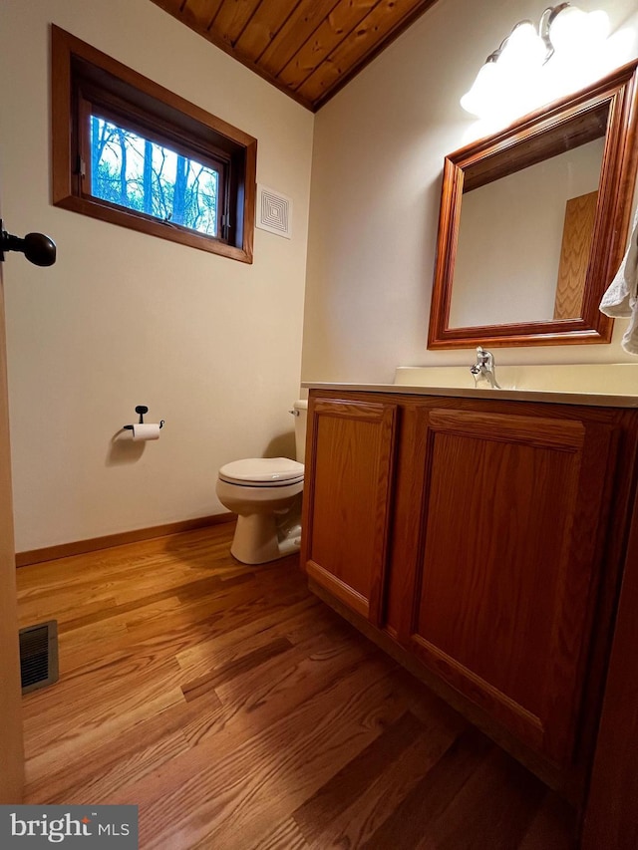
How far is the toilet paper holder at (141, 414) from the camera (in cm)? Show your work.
Opposite edges: (123, 426), (163, 425)
True size ≈ 19.7 cm
Apparent size = sqrt((163 - 123)^2 + (426 - 425)^2) = 40 px
Focal length ≈ 340 px
Distance = focal length * true size / apparent size = 340 * 19.7 / 40 = 167.4 cm
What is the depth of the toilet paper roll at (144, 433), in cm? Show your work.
Opposite edges: (130, 430), (160, 431)
True size ≈ 14.2 cm
Apparent size = sqrt((160 - 130)^2 + (431 - 430)^2) = 30 px
Distance = focal length * true size / apparent size = 340 * 14.2 / 30 = 160.9 cm
